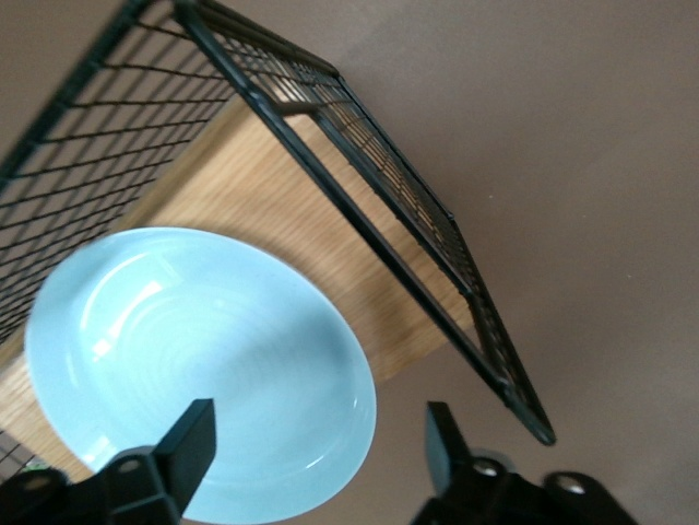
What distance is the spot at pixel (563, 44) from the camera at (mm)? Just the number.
300
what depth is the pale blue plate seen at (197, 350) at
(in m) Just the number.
0.223
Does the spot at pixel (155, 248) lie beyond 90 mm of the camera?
Yes.
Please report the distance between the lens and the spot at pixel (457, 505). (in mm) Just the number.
91
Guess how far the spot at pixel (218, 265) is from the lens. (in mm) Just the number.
200
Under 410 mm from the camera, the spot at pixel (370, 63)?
Yes.
